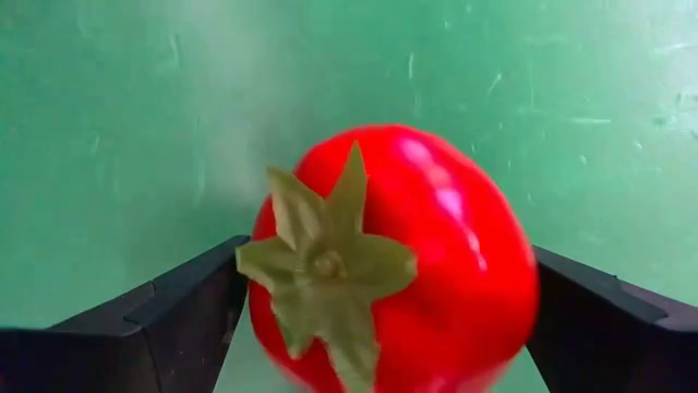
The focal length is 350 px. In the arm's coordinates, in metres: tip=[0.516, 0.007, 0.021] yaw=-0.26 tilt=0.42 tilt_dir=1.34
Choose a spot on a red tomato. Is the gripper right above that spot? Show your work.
Red tomato: pixel (404, 262)
Spot straight below the gripper: (382, 256)
Error right in the image ≈ 0.000 m
Error up in the image ≈ 0.004 m
Image right, in the arm's axes = (cos(yaw), sin(yaw)) = (cos(-0.26), sin(-0.26)) = (0.966, -0.257)
Image up, in the arm's axes = (-sin(yaw), cos(yaw)) = (0.257, 0.966)
Move = error right * image right + error up * image up = 0.000 * (0.966, -0.257) + 0.004 * (0.257, 0.966) = (0.001, 0.004) m
Target = tip + move = (0.516, 0.007) + (0.001, 0.004) = (0.517, 0.011) m
Length of the move = sqrt(0.001^2 + 0.004^2) = 0.004 m
Lined up (within 0.02 m)? 0.004 < 0.02, so yes
